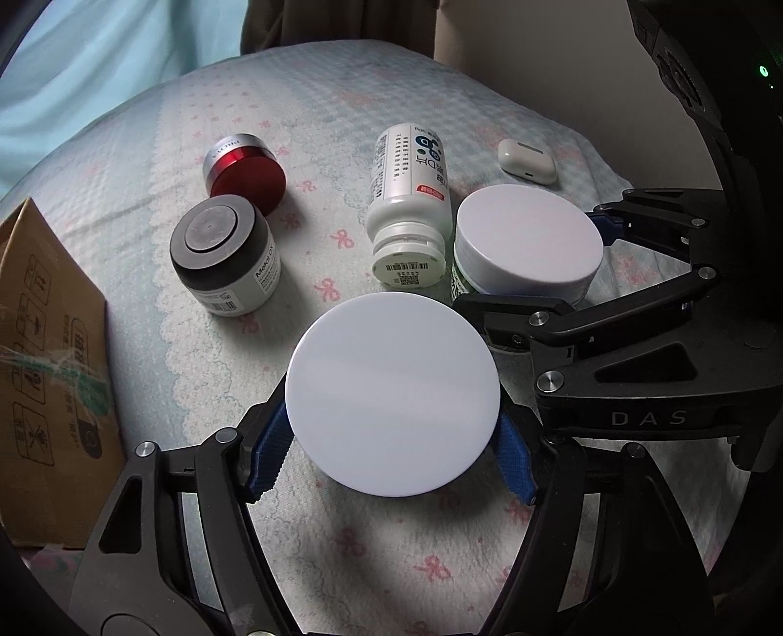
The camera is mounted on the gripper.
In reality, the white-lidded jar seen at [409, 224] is 2 inches wide.
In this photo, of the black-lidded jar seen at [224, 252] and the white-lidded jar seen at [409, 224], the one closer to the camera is the black-lidded jar.
